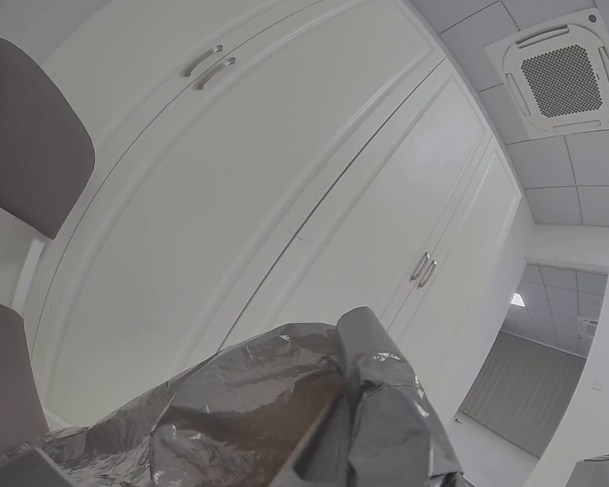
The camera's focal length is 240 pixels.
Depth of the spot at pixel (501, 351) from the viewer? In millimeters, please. 4040
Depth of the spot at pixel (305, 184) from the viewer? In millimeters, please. 551
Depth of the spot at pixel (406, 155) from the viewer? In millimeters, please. 636
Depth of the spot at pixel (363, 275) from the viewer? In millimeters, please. 614
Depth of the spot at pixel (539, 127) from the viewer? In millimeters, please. 1166
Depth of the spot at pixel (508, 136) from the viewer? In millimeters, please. 1473
